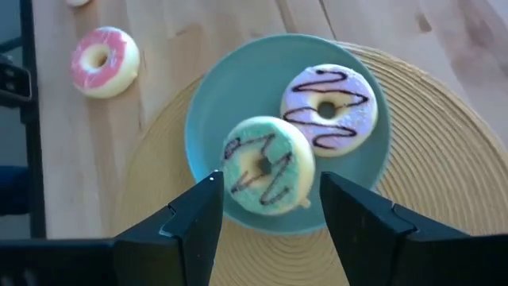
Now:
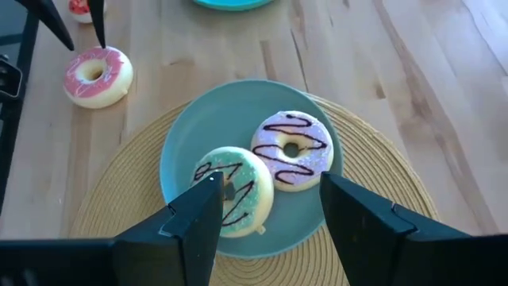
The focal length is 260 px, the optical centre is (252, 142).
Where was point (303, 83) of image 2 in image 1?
[329, 30]
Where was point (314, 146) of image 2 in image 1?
[354, 102]
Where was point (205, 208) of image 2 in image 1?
on the gripper
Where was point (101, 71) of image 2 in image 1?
[105, 56]
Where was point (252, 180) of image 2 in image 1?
[288, 151]
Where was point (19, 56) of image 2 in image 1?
[23, 56]
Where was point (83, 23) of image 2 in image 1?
[78, 6]
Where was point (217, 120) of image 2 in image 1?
[237, 89]
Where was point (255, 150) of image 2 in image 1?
[286, 116]
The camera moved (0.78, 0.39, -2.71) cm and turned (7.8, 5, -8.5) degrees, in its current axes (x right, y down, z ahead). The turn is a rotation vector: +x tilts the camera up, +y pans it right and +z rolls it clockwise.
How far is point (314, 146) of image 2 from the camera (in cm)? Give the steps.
Same point in image 1: (354, 102)
Lens distortion: small
With the camera's turn undone = (354, 102) rotated by (-7.8, -5, 8.5) degrees = (330, 151)
Shift in x = 330 − 314 = 16 px
Pixels from centre = 330 − 252 = 78 px
Depth = (focal length × move right − pixels from centre × move ahead) ÷ shift = (260 × 0.78 − 78 × (-2.71)) ÷ 16 = (202.8 − (-211.38)) ÷ 16 = 414.18 ÷ 16 = 25.9 cm
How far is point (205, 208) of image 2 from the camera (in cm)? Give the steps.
Same point in image 1: it moves with the camera, so can't triangulate
Depth by eye ≈ 7.5 cm
